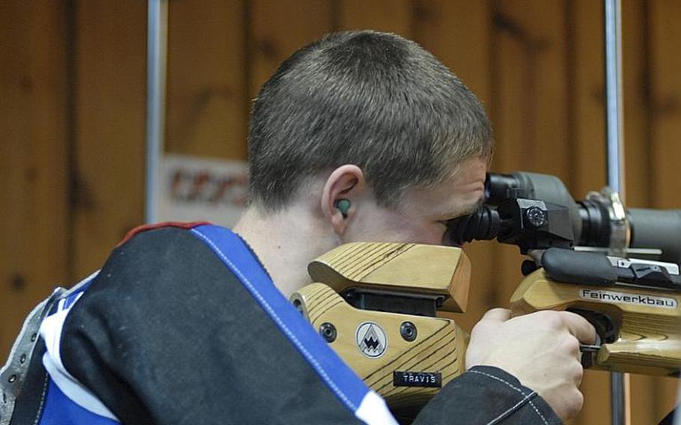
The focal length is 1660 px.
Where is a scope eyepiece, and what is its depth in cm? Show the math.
Pixel: (474, 226)
Edge pixels: (447, 235), (500, 219)
Size in pixels = √((500 - 447)² + (235 - 219)²) = 55 px
Real size ≈ 5.2 cm
Distance from the camera = focal length · real size / size in pixels = 1660 · 5.2 / 55 = 156.9 cm
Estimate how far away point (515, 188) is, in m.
1.62
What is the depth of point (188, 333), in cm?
126.9
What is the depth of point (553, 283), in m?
1.52
